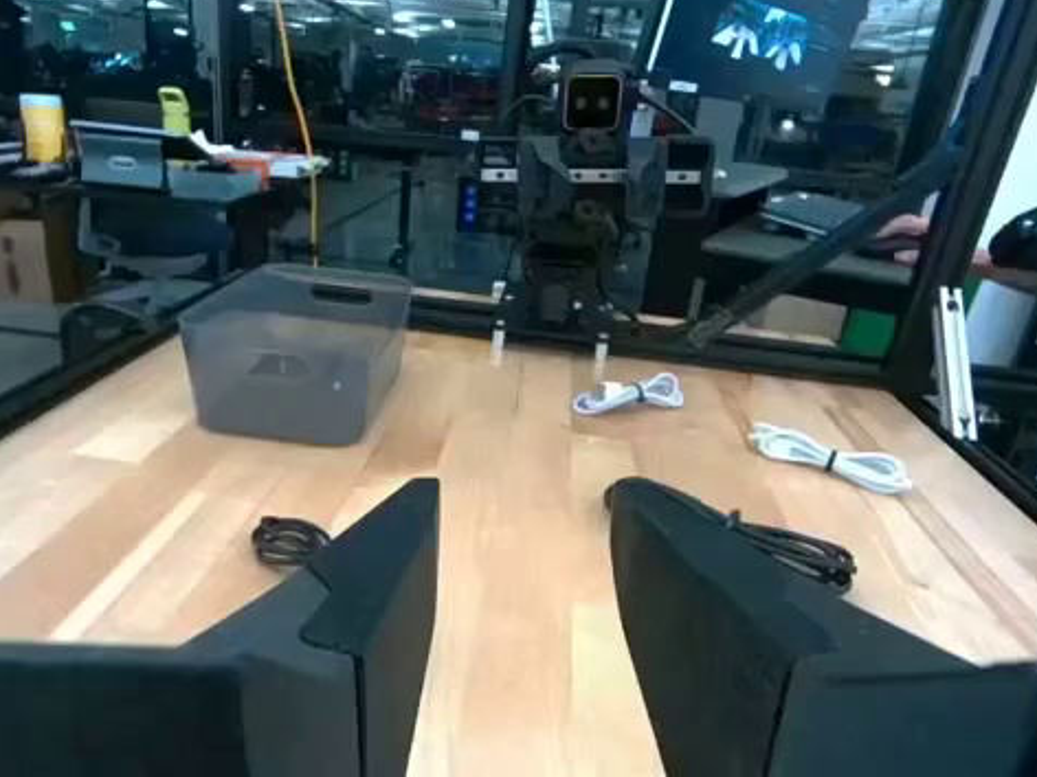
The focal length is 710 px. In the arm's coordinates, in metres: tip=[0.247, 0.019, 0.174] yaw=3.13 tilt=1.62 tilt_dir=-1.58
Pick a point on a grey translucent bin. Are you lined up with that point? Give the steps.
Grey translucent bin: at (275, 385)
Spot straight below the gripper: below the image
Offset right in the image ≈ -0.132 m
Offset up in the image ≈ 0.378 m
Image right, in the arm's axes = (cos(yaw), sin(yaw)) = (cos(3.13), sin(3.13)) = (-1.000, 0.012)
Image up, in the arm's axes = (-sin(yaw), cos(yaw)) = (-0.012, -1.000)
Move = offset right * image right + offset up * image up = -0.132 * (-1.000, 0.012) + 0.378 * (-0.012, -1.000) = (0.127, -0.380) m
Goal = tip + move = (0.247, 0.019) + (0.127, -0.380) = (0.374, -0.361) m
Length of the move = sqrt(0.127^2 + (-0.380)^2) = 0.401 m
Lined up (within 0.02 m)? 0.401 >= 0.02, so no
